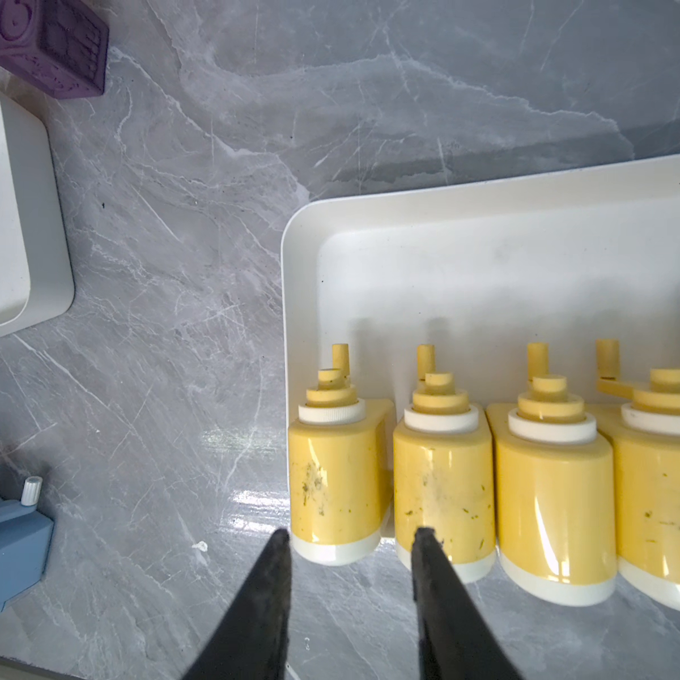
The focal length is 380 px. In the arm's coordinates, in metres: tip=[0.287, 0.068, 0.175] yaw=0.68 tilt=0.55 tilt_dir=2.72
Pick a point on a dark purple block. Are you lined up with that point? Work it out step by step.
Dark purple block: pixel (45, 41)
Going straight down, the gripper lands at: (402, 456)
Gap right in the image: about -0.272 m
Gap up in the image: about 0.255 m
Image right, in the arm's axes = (cos(yaw), sin(yaw)) = (cos(0.68), sin(0.68)) = (0.778, 0.629)
Image up, in the arm's axes = (-sin(yaw), cos(yaw)) = (-0.629, 0.778)
Move = gap right * image right + gap up * image up = -0.272 * (0.778, 0.629) + 0.255 * (-0.629, 0.778) = (-0.372, 0.027) m
New position = tip + move = (0.287, 0.068) + (-0.372, 0.027) = (-0.085, 0.095) m
Distance to move = sqrt((-0.372)^2 + 0.027^2) = 0.373 m
Lined up (within 0.02 m)? 0.373 >= 0.02, so no
